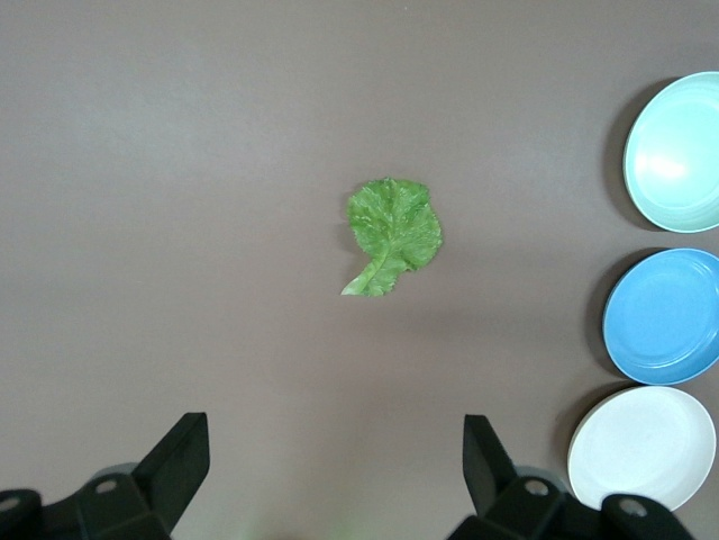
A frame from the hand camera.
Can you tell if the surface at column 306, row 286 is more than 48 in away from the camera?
No.
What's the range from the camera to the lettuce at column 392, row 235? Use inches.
21.5 in.
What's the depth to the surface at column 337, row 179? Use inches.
21.5 in.
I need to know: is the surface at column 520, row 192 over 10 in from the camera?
Yes.
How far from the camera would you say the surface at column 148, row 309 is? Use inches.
22.1 in.
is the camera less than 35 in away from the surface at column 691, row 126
Yes.
